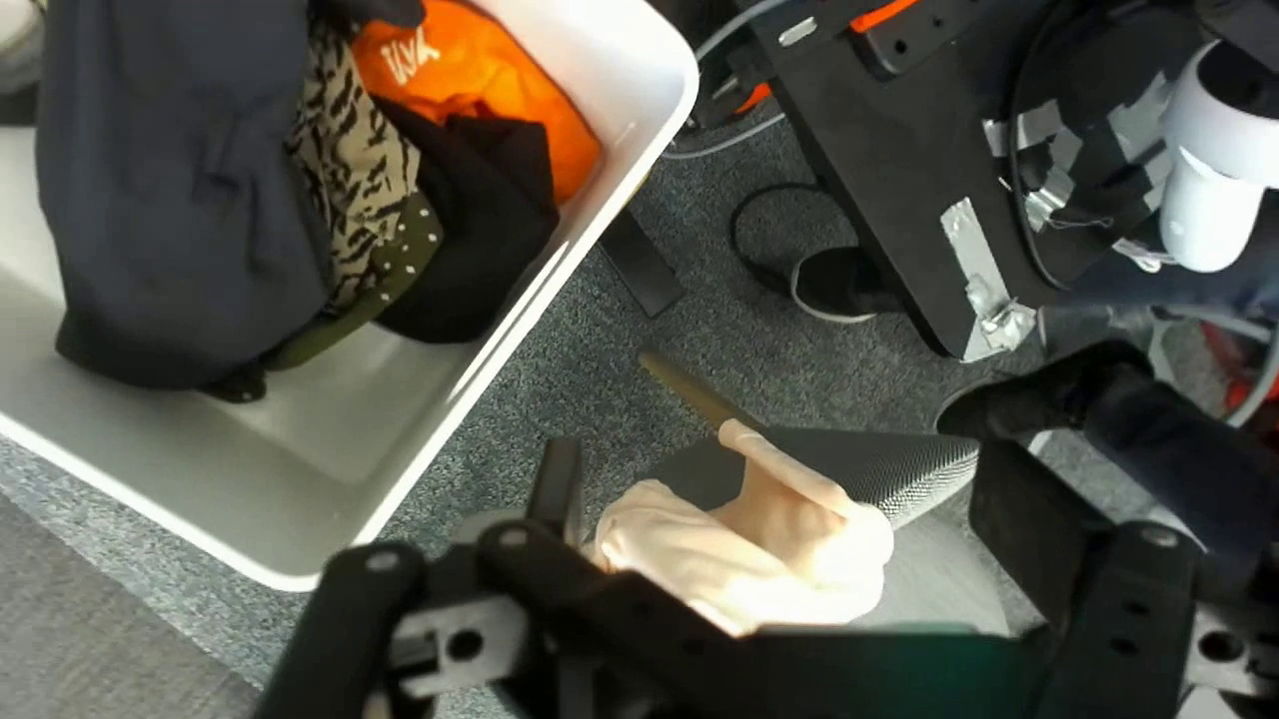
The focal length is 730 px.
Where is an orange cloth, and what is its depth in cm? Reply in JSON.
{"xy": [451, 68], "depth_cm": 40.9}
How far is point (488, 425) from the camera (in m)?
1.102
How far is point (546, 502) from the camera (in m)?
0.127
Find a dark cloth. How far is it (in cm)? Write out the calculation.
Location: (486, 156)
Opposite edges: (466, 341), (469, 118)
Size in pixels = √((469 - 466)² + (341 - 118)²) = 223 px
Real size ≈ 13.0 cm
Distance = focal length × real size / size in pixels = 730 × 13.0 / 223 = 42.6 cm
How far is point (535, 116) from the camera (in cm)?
42.8
